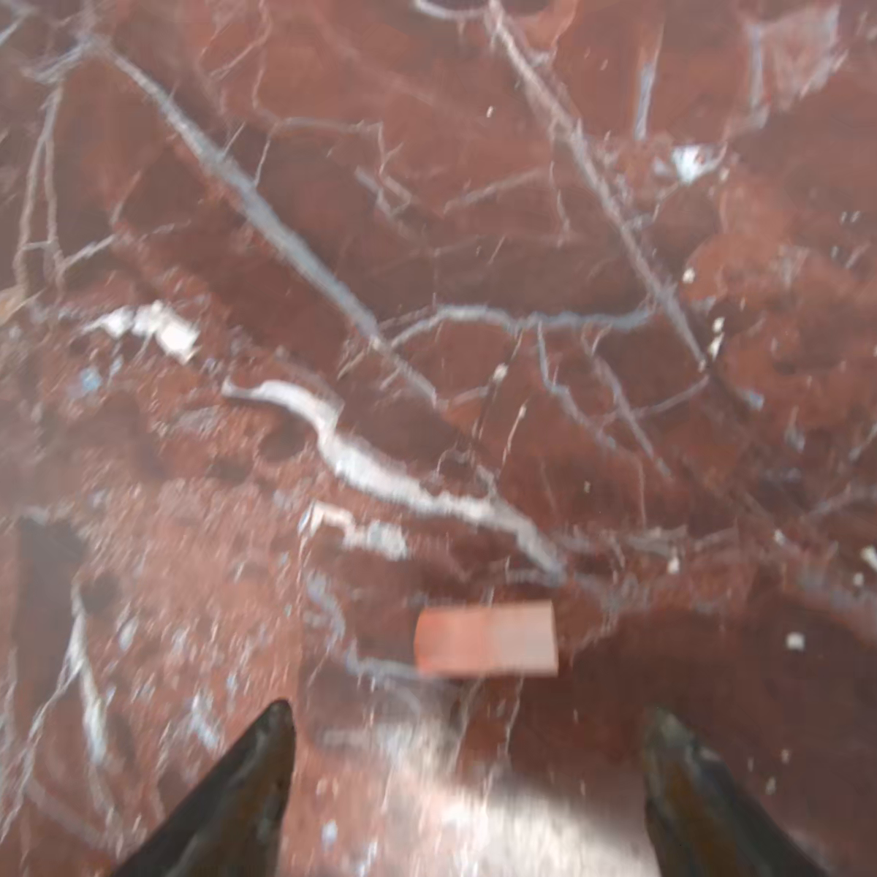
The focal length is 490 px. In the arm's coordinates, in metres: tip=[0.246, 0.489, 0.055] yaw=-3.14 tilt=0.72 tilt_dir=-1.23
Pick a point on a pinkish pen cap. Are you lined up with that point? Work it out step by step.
Pinkish pen cap: at (487, 638)
Spot straight below the gripper: (497, 674)
Gap right in the image: about -0.002 m
Gap up in the image: about 0.009 m
Image right, in the arm's axes = (cos(yaw), sin(yaw)) = (cos(-3.14), sin(-3.14)) = (-1.000, -0.002)
Image up, in the arm's axes = (-sin(yaw), cos(yaw)) = (0.002, -1.000)
Move = gap right * image right + gap up * image up = -0.002 * (-1.000, -0.002) + 0.009 * (0.002, -1.000) = (0.002, -0.009) m
Target = tip + move = (0.246, 0.489) + (0.002, -0.009) = (0.248, 0.480) m
Distance to move = sqrt(0.002^2 + (-0.009)^2) = 0.009 m
Lined up (within 0.02 m)? 0.009 < 0.02, so yes
